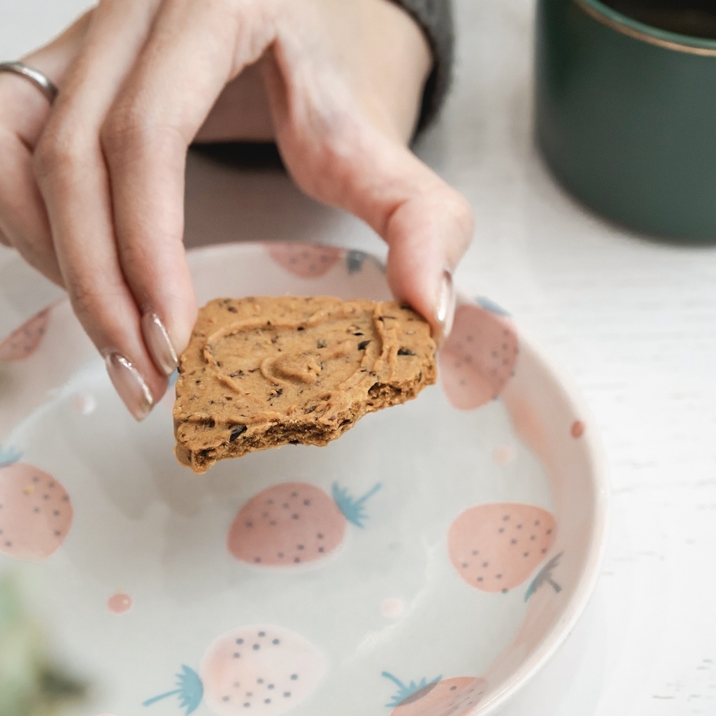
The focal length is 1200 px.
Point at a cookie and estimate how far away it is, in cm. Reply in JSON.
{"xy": [292, 371], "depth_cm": 26.9}
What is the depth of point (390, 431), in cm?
31.2
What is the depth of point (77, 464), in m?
0.306
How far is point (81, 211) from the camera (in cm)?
29.3
